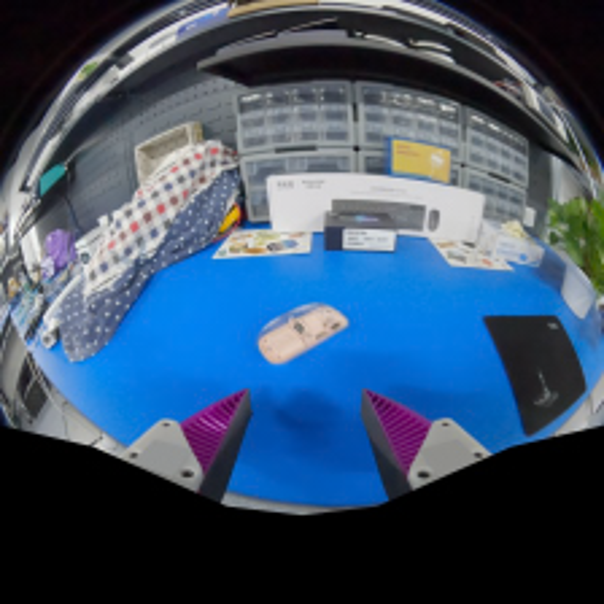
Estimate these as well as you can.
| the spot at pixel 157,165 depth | 24.9 inches. |
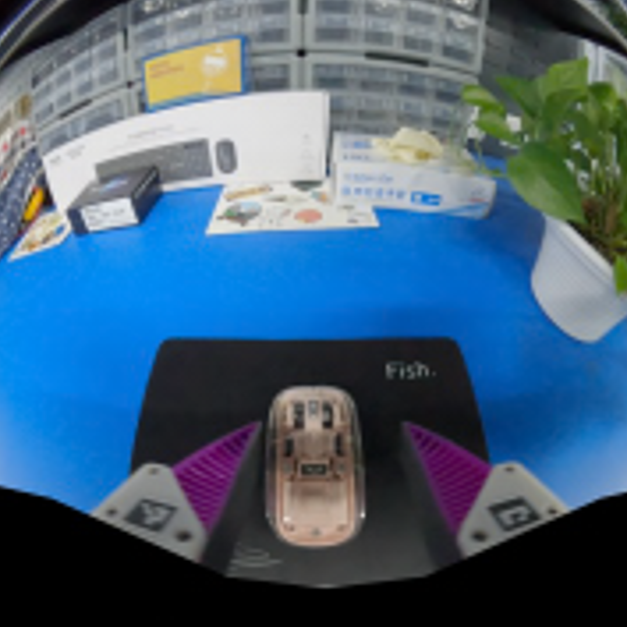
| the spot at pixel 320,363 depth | 9.5 inches. |
